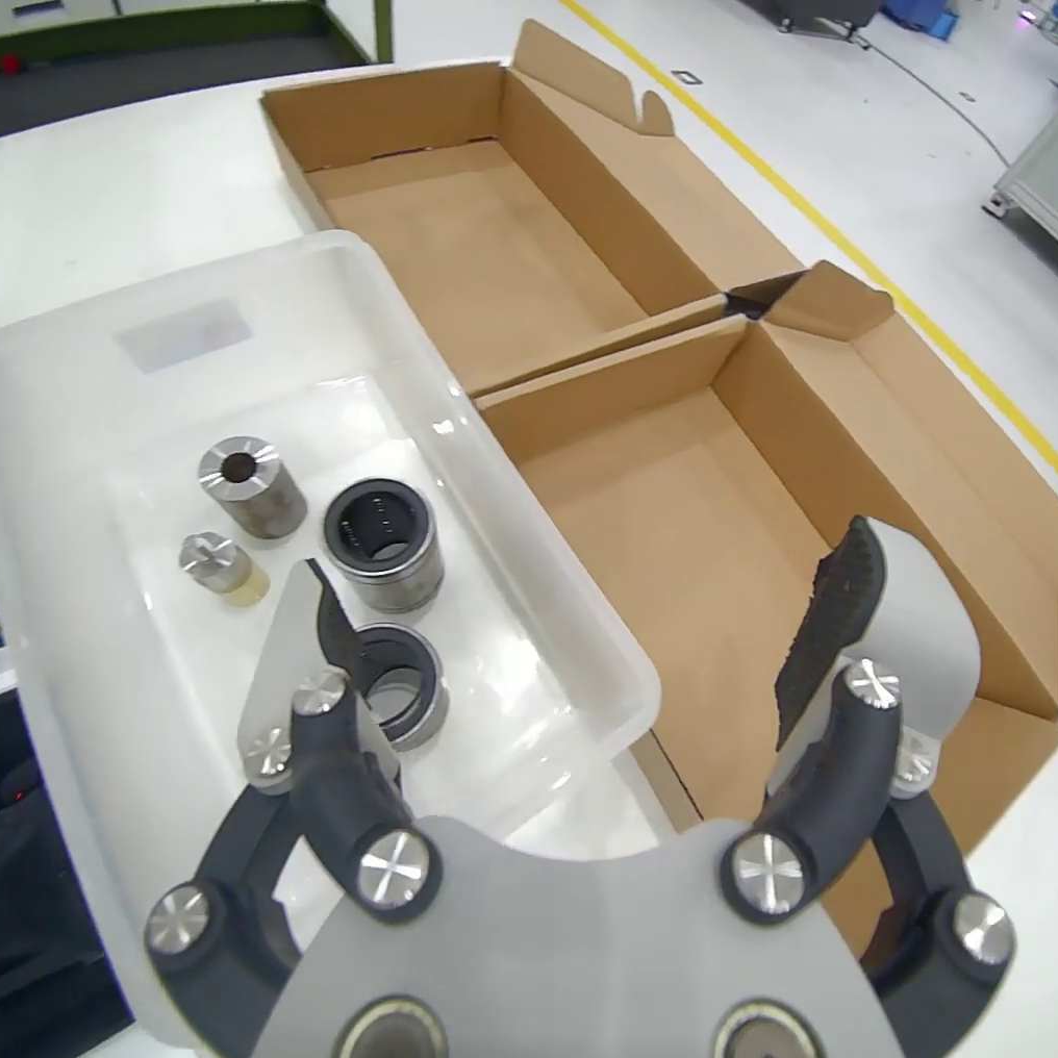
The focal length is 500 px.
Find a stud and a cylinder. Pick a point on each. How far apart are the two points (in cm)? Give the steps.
Stud: at (215, 567), depth ≈ 23.8 cm
Cylinder: at (249, 485), depth ≈ 25.2 cm
Gap in the image plane ≈ 4.1 cm
Depth gap = 25.2 - 23.8 = 1.4 cm
Total distance = √(gap in the image plane² + depth gap²) = √(4.1² + 1.4²) = 4.3 cm
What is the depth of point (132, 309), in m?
0.234
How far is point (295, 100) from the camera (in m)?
0.365
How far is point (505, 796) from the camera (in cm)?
26.0
